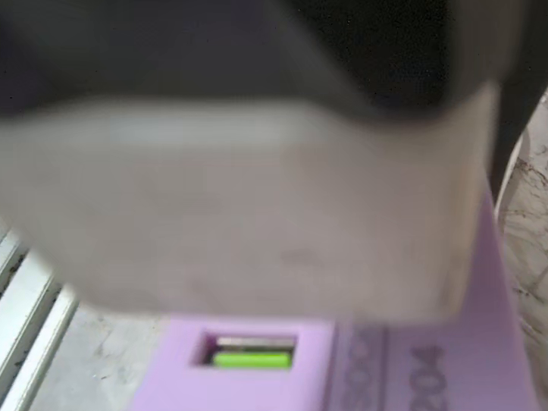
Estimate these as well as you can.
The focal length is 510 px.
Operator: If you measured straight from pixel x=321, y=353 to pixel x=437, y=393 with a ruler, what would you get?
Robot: 18 millimetres.
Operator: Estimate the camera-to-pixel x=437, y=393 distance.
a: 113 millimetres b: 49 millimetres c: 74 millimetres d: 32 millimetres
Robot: c
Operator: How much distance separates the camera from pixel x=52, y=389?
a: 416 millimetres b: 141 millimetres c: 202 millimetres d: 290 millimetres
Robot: d
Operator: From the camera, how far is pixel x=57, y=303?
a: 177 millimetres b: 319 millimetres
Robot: b
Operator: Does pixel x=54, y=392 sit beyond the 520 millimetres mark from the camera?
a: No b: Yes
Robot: a
